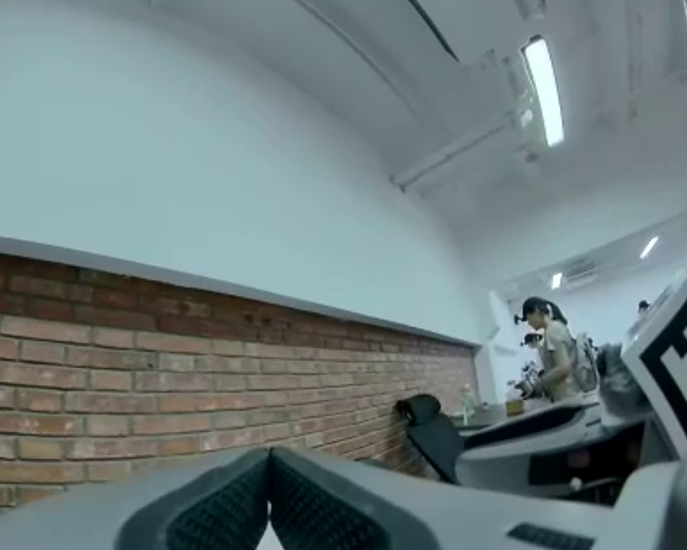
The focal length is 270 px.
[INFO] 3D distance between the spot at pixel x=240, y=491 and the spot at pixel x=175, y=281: 0.715 metres
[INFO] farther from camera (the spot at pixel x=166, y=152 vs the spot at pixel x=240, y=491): the spot at pixel x=166, y=152
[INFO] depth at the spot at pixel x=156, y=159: 0.659 metres
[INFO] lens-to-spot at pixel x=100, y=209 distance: 0.481 metres
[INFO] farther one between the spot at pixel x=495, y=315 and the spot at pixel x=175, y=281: the spot at pixel x=495, y=315
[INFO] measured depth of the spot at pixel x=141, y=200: 0.580 metres
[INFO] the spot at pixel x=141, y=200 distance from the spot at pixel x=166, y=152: 0.224 metres
